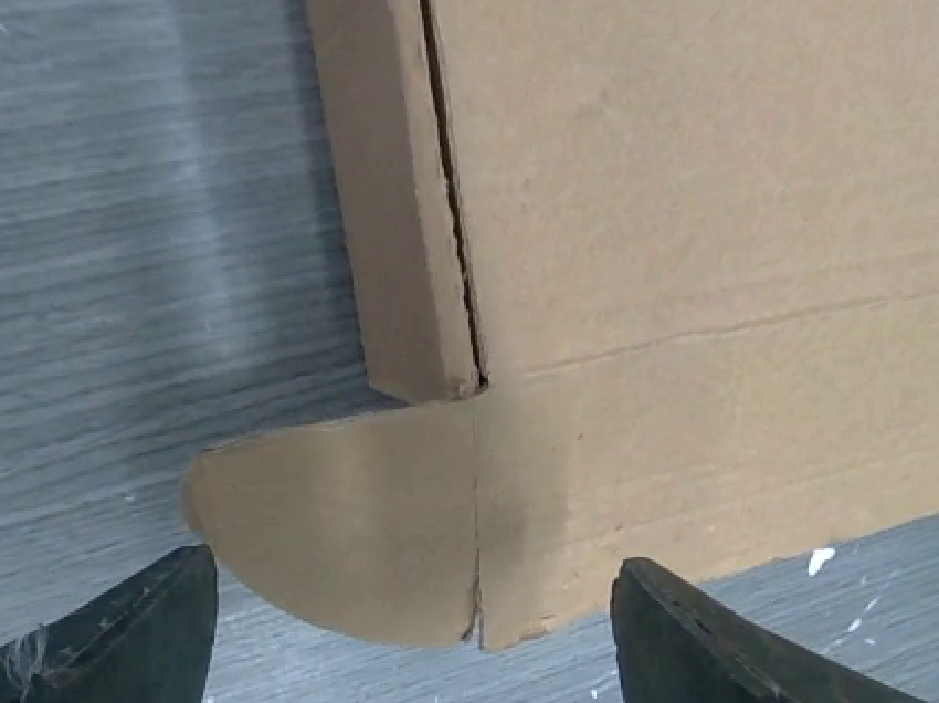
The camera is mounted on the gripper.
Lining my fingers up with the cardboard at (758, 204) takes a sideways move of 2.6 inches right.
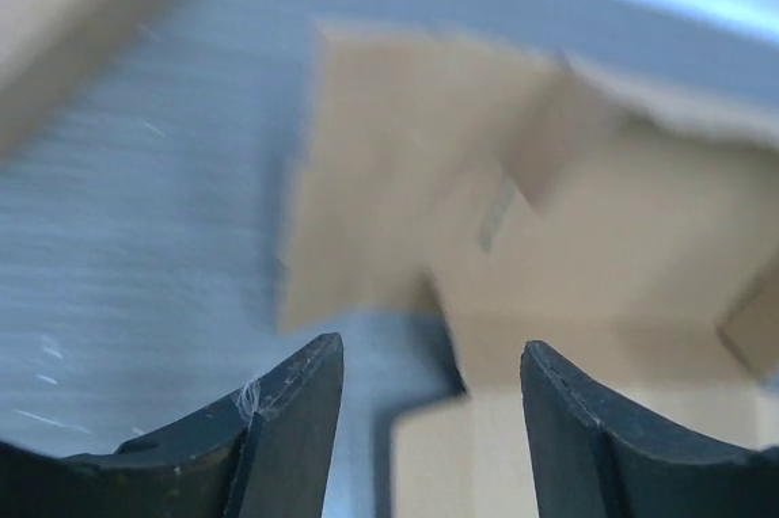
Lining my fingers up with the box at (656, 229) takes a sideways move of 5.8 inches right.
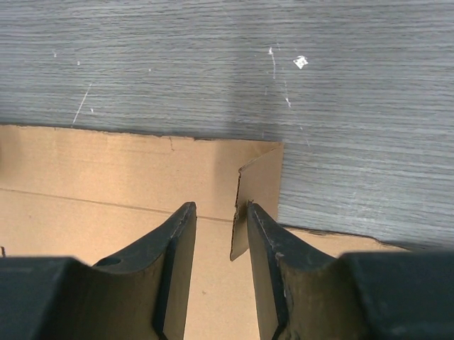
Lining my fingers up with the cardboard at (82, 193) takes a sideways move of 4.5 inches left.
